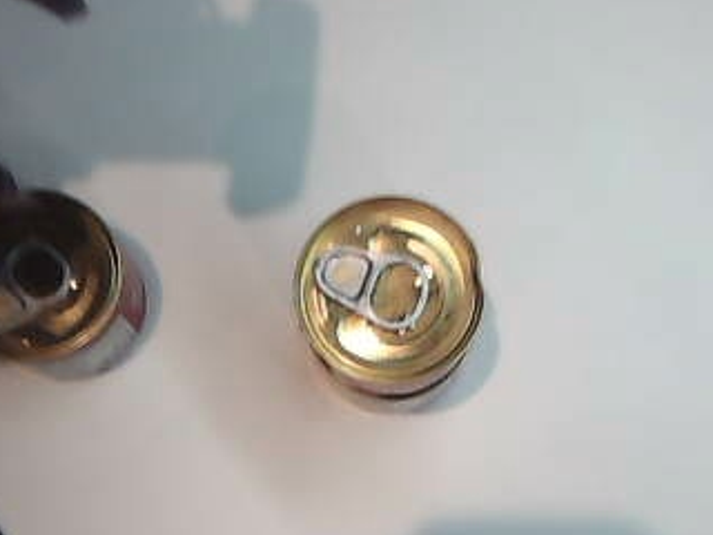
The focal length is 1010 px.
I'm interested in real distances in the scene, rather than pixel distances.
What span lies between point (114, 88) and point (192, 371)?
0.349 feet

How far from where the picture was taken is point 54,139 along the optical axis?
0.376m

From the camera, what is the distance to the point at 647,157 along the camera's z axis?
0.369 m

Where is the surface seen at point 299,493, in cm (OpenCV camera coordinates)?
(-1.9, 7.7, 34.1)

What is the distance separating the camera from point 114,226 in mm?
368

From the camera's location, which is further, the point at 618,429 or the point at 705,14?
the point at 705,14

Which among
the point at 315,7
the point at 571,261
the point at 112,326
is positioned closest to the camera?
the point at 112,326

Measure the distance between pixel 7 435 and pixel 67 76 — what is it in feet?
0.421

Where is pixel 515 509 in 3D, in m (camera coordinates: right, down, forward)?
(0.054, 0.082, 0.337)

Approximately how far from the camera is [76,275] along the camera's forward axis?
1.073 feet

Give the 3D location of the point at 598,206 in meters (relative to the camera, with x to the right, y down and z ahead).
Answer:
(0.088, -0.023, 0.364)

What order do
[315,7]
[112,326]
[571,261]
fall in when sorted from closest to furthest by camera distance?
[112,326] → [571,261] → [315,7]

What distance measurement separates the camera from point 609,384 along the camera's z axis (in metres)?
0.348

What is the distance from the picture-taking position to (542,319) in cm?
35.4

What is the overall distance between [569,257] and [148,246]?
0.487ft

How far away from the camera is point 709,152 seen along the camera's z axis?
0.368m

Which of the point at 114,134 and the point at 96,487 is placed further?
the point at 114,134

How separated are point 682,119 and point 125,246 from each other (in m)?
0.206

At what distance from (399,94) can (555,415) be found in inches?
5.11

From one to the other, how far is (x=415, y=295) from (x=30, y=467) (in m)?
0.152

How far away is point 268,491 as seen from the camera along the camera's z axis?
13.46 inches

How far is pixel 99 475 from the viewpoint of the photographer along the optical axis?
13.60 inches

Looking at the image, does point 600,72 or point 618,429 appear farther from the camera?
point 600,72
